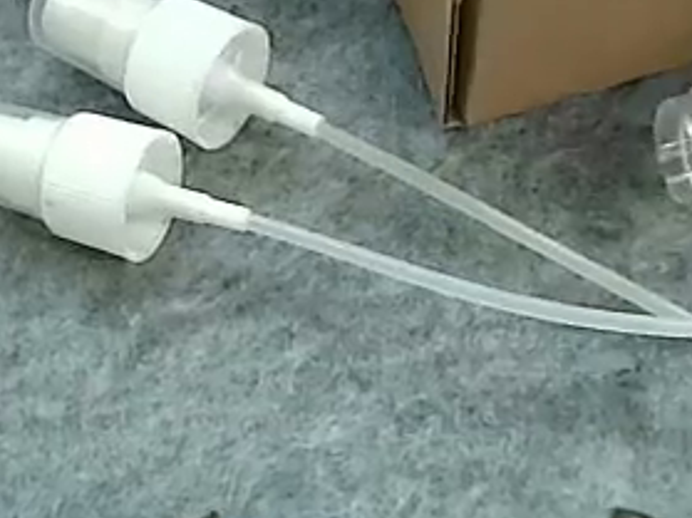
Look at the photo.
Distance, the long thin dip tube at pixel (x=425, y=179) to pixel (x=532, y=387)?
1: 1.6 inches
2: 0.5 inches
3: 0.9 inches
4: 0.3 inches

1: 1.6 inches

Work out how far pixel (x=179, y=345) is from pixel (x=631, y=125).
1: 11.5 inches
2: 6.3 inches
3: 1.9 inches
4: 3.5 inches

4: 3.5 inches

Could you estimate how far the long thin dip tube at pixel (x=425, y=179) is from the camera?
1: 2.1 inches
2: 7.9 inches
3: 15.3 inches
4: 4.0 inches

2: 7.9 inches

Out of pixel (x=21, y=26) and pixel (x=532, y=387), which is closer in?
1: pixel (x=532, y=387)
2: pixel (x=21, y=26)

1: pixel (x=532, y=387)

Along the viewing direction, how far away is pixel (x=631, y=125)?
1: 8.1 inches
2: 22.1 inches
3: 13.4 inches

1: 8.1 inches

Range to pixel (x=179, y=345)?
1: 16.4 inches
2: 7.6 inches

2: 7.6 inches

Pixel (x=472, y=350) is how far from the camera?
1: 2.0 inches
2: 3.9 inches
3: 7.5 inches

3: 7.5 inches

